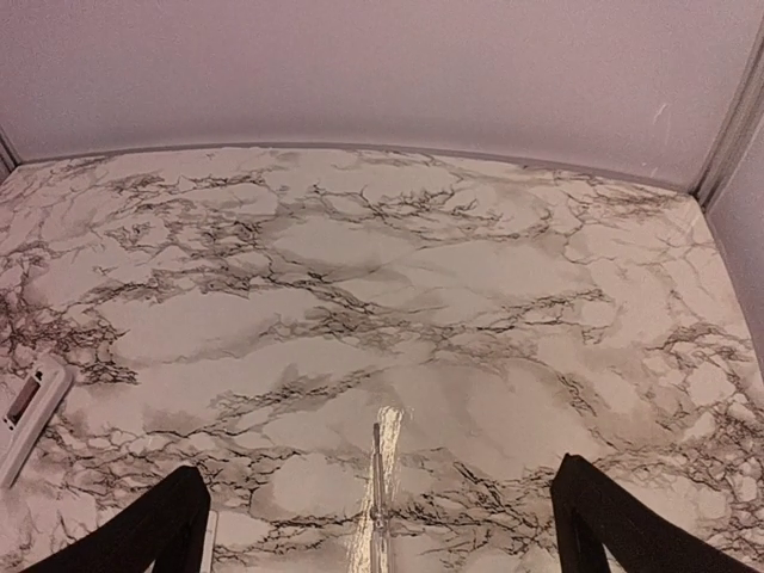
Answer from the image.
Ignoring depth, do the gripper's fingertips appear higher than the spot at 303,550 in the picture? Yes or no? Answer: yes
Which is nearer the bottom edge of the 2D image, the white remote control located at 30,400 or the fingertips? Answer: the fingertips
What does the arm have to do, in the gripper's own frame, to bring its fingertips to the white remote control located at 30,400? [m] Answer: left by 0.300 meters / down by 0.120 meters / forward by 0.129 meters
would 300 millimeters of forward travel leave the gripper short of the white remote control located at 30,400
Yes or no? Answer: no
